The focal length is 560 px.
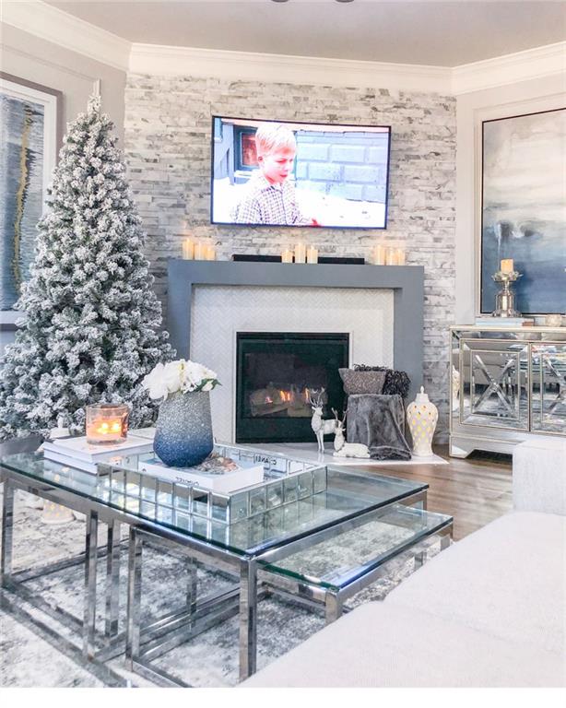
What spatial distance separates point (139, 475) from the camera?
1.60 m

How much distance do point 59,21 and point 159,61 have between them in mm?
717

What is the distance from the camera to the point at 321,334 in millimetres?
4293

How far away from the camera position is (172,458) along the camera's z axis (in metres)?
1.60

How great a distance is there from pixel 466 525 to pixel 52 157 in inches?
131

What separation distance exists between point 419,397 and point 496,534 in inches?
107

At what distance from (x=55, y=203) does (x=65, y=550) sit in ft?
6.62

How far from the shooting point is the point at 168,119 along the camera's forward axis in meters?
4.17

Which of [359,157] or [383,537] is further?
[359,157]

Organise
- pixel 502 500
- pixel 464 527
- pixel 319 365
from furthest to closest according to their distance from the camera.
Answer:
1. pixel 319 365
2. pixel 502 500
3. pixel 464 527

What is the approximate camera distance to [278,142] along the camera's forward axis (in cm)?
414

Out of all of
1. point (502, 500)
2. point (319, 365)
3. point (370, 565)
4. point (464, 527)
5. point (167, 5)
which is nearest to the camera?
point (370, 565)

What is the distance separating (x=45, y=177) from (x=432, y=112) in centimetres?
292

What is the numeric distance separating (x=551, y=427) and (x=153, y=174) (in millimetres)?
3256

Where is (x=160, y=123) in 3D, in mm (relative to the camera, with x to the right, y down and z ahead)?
(-902, -1699, 4160)

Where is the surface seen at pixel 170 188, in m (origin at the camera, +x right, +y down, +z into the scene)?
(-0.84, -1.23, 4.18)

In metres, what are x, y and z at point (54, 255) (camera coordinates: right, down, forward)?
(-1.29, -0.56, 3.19)

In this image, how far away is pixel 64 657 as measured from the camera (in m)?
1.47

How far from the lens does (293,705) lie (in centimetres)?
70

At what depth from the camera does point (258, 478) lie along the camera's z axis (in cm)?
160

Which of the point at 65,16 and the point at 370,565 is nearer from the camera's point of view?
the point at 370,565

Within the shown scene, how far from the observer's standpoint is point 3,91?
3.46m

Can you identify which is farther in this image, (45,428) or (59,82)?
(59,82)
